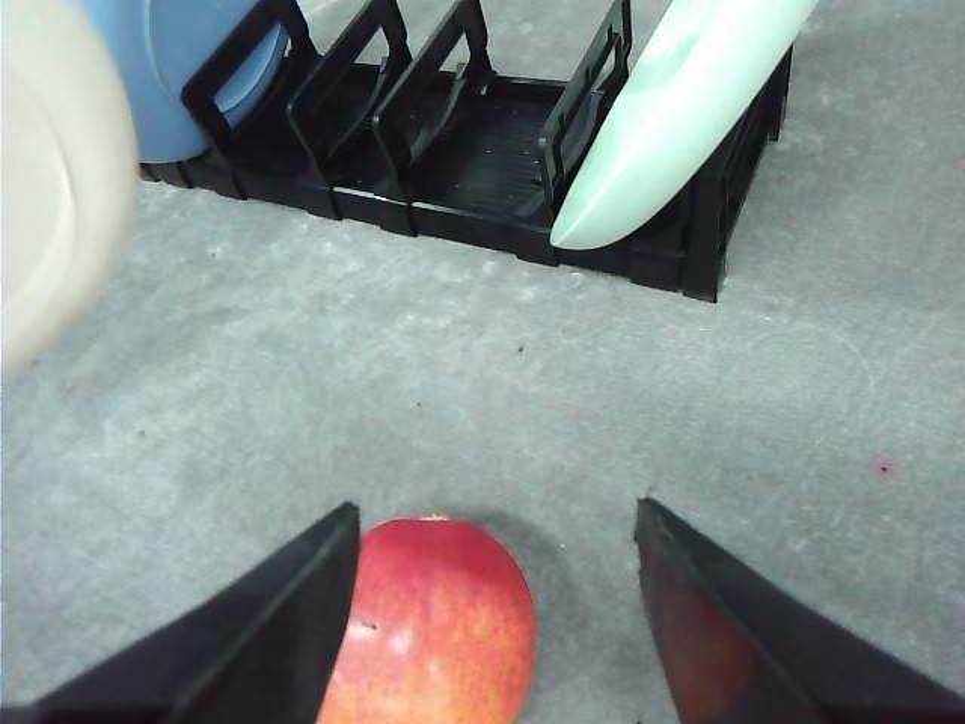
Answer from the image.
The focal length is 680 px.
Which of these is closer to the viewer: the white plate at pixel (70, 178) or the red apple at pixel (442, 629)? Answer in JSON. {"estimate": "red apple"}
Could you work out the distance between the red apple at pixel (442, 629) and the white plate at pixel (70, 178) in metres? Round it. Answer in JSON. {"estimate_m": 0.20}
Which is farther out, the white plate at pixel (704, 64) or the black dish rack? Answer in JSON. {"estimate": "black dish rack"}
